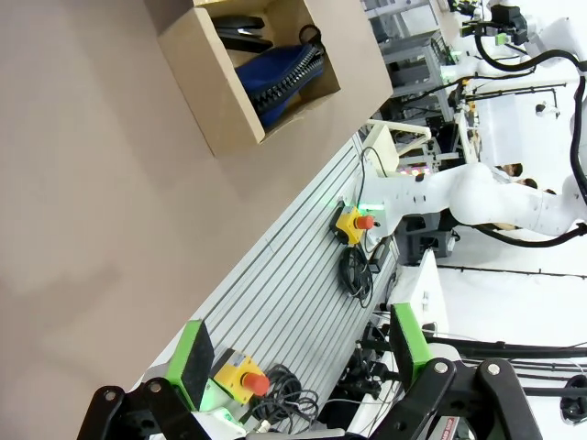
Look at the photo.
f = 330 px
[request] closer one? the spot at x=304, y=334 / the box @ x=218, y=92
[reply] The box @ x=218, y=92.
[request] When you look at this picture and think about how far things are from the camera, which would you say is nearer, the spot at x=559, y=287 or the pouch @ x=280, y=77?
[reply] The pouch @ x=280, y=77.
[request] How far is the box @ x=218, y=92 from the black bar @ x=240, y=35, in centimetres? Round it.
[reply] About 15 cm.
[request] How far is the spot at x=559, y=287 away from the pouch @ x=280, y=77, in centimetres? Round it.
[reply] About 310 cm.
